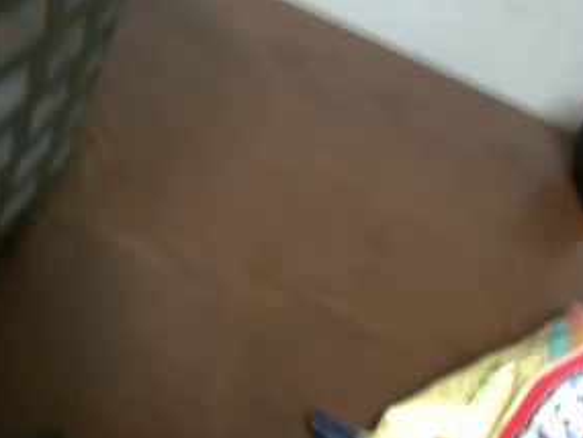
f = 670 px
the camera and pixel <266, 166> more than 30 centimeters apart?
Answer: yes
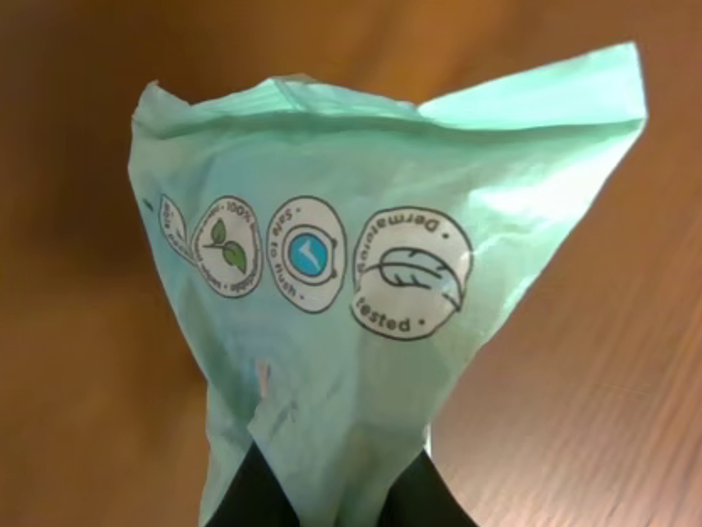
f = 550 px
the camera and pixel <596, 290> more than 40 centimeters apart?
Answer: no
